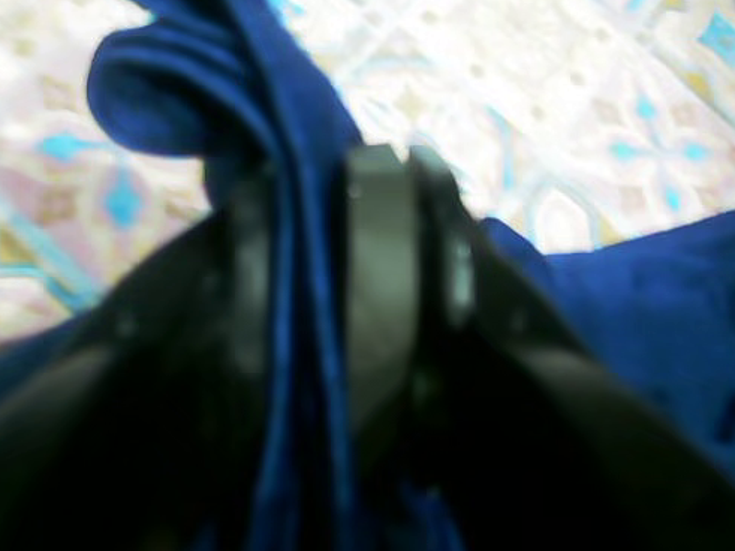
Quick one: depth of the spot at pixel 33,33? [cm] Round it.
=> about 31 centimetres
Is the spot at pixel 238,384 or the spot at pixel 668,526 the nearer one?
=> the spot at pixel 668,526
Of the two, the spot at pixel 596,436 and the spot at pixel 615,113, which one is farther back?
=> the spot at pixel 615,113
